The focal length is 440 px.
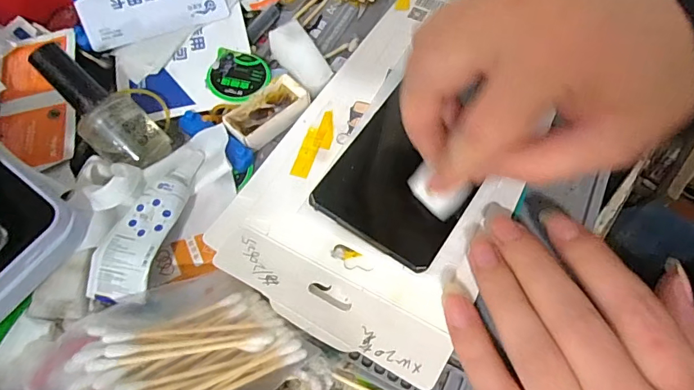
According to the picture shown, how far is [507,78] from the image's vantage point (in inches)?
6.14

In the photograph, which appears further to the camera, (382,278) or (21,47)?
(21,47)

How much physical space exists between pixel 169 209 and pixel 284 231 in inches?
2.24

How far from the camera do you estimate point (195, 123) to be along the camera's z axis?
255mm

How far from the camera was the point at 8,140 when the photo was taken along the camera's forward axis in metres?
0.249

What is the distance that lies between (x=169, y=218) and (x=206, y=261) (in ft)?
0.097

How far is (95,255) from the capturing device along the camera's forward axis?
204 mm

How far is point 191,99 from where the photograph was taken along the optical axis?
0.260m

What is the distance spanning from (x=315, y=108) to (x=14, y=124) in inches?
6.88

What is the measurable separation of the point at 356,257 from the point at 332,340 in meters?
0.044

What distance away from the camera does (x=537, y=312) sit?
0.565 ft

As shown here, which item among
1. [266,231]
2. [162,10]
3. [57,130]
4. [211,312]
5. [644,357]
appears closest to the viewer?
[644,357]

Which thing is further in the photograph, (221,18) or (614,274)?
(221,18)

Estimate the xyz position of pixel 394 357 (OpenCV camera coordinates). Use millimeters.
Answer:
(21, 71, 189)

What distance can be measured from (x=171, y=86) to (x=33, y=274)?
0.126 meters

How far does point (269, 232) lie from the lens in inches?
8.83

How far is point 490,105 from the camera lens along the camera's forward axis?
0.163 meters

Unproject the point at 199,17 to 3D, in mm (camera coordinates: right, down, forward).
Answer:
(-95, -115, 282)

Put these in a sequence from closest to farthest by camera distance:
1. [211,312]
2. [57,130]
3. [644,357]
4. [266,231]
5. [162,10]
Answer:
[644,357] < [211,312] < [266,231] < [57,130] < [162,10]

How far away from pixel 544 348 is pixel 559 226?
5.5 cm

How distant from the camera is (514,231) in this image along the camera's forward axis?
0.644 feet

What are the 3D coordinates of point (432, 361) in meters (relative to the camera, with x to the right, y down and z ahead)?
(0.037, 0.072, 0.190)

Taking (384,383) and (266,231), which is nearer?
(384,383)
